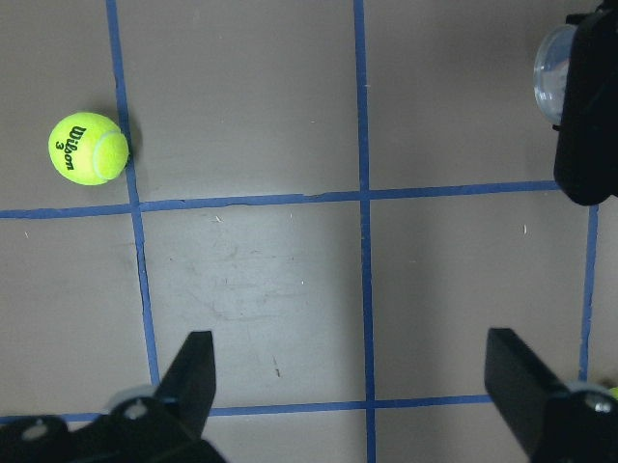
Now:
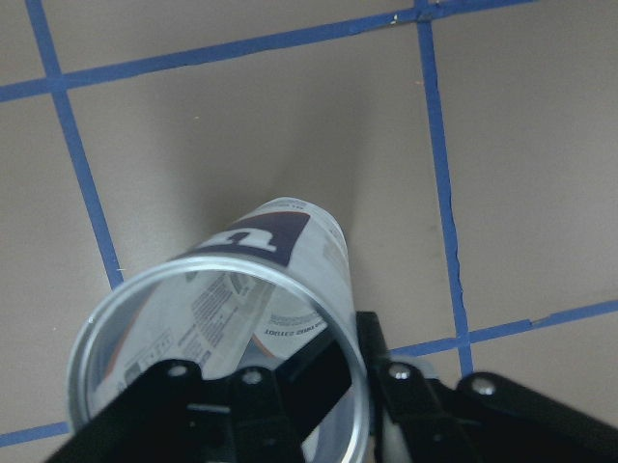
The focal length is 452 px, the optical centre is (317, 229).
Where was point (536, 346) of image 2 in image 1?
out of view
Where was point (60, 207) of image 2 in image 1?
[337, 33]
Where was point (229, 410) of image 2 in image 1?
on the gripper
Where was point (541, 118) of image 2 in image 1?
out of view
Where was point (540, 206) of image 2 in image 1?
out of view
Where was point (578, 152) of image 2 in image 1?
out of view
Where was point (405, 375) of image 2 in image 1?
on the gripper
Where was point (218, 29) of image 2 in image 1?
out of view
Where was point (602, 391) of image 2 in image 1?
out of view
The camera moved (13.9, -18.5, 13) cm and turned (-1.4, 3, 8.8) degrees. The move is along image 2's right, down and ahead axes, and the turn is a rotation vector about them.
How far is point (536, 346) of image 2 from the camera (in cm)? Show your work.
In image 1: out of view, so can't triangulate
Depth ~ 35.5 cm
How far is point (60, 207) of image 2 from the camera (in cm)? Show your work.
In image 1: (337, 33)
Lens distortion: small
Corrected for the turn = (337, 33) rotated by (1.4, -3, -8.8) degrees = (282, 21)
Disparity in x = 282 - 60 = 222 px
Pixels from centre = 282 - 317 = -35 px
Depth = (focal length * move right - pixels from centre * move ahead) / disparity = (452 * 13.9 - (-35) * 13) / 222 = (6282.8 - (-455)) / 222 = 6737.8 / 222 = 30.4 cm
